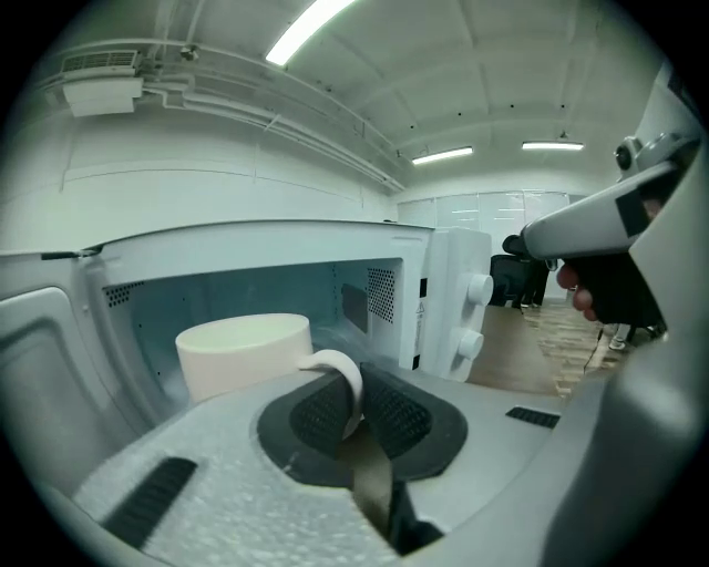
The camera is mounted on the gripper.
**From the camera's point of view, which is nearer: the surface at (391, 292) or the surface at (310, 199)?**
the surface at (391, 292)

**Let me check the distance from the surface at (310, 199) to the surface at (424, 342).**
2915mm

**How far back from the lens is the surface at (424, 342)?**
196mm

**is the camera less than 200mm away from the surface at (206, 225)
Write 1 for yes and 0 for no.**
1

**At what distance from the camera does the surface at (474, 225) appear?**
3327mm

